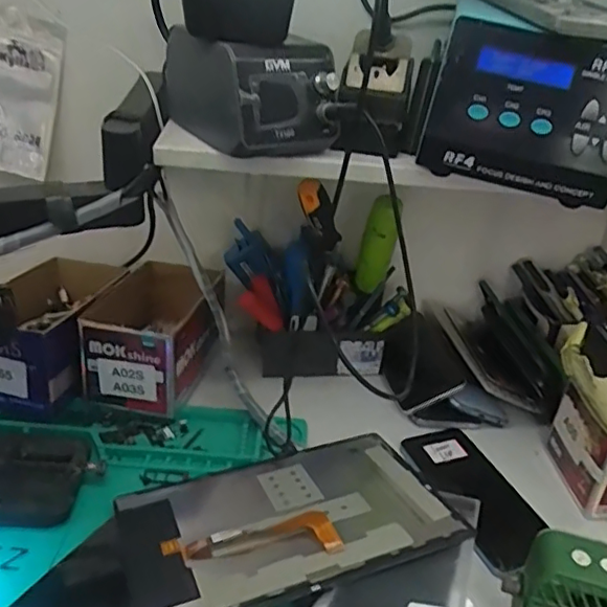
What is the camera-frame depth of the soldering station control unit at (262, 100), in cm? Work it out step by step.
Edges: (163, 71), (333, 71)
Real span parallel to the image plane ~ 14.3 cm
Apparent span = 333 - 163 = 170 px
Focal length ~ 610 px
Depth = focal length * real span / apparent span = 610 * 14.3 / 170 = 51.3 cm
